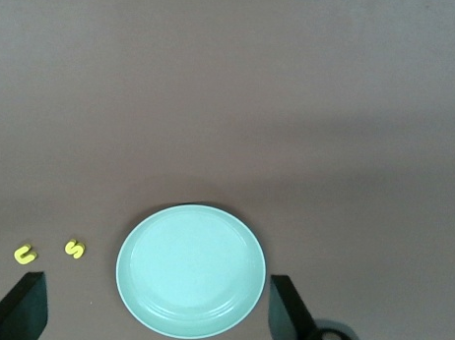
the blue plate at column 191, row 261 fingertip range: 371 millimeters
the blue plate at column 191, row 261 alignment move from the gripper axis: right: 21 millimeters / down: 141 millimeters
